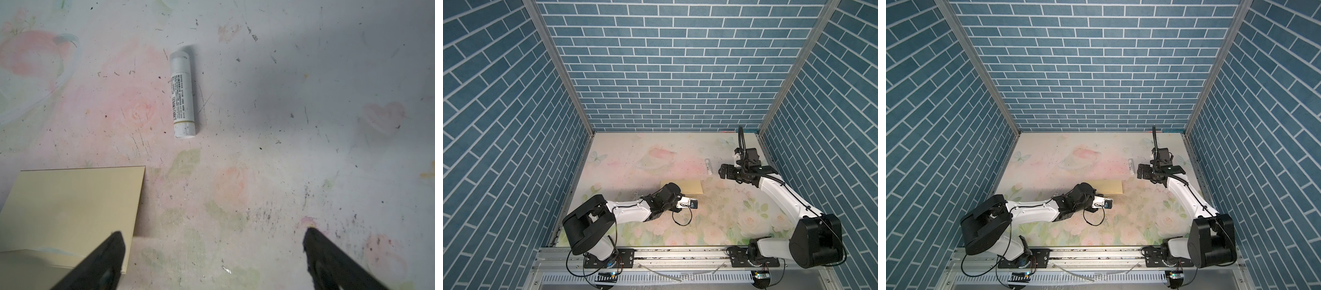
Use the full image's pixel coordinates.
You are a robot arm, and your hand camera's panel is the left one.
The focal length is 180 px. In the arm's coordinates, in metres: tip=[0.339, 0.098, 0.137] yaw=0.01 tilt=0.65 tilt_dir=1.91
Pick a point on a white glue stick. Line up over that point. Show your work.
White glue stick: pixel (183, 96)
Where the gripper would land: (236, 196)
Error right in the image: about -0.056 m
Error up in the image: about 0.109 m
Image right, in the arm's axes = (cos(yaw), sin(yaw)) = (cos(0.01), sin(0.01)) = (1.000, 0.010)
Image up, in the arm's axes = (-sin(yaw), cos(yaw)) = (-0.010, 1.000)
Move = error right * image right + error up * image up = -0.056 * (1.000, 0.010) + 0.109 * (-0.010, 1.000) = (-0.057, 0.108) m
Target = tip + move = (0.339, 0.098) + (-0.057, 0.108) = (0.282, 0.206) m
Length of the move = sqrt((-0.057)^2 + 0.108^2) = 0.122 m
Lined up before the move (within 0.02 m)? 0.122 >= 0.02, so no
